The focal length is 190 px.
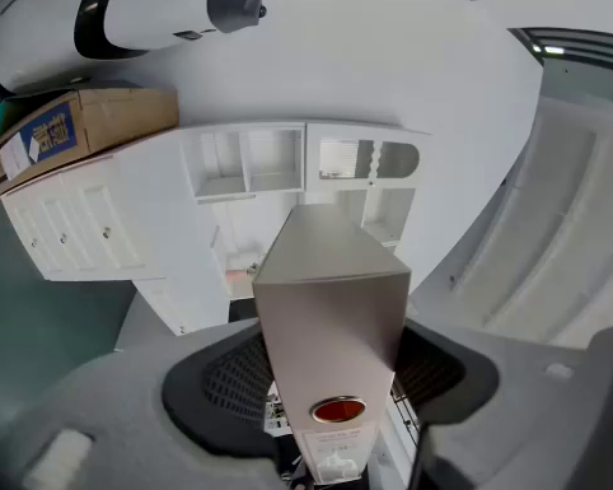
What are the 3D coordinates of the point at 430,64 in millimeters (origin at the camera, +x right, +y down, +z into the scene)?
(679, -1041, 677)

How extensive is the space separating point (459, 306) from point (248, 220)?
635.4 centimetres

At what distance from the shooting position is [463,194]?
4.455 feet

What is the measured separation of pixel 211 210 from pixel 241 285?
54.8cm

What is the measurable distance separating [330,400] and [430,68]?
1.430 metres

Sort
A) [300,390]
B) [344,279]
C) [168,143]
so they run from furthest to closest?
[168,143]
[300,390]
[344,279]

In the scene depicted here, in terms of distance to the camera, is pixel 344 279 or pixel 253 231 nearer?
pixel 344 279

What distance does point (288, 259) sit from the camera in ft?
0.286

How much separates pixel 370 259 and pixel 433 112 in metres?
1.377

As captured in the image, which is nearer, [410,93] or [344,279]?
[344,279]

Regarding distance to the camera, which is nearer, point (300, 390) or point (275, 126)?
point (300, 390)

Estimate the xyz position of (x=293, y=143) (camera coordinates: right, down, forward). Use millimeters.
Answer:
(-83, -536, 942)

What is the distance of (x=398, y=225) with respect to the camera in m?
1.177

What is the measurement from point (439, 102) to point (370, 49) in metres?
0.569

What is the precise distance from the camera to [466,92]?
30.67 inches

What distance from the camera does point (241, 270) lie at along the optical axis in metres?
1.225

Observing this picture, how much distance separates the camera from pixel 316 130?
69.1cm

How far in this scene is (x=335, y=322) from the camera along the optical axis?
0.071 metres

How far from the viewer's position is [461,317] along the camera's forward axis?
4.431 metres

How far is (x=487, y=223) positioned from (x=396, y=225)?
179.07 inches

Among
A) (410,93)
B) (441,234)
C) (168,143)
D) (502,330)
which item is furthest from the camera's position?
(502,330)

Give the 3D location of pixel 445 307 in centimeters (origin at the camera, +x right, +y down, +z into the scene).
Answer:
(403.6, 197.7, 473.0)

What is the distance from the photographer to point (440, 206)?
4.573ft
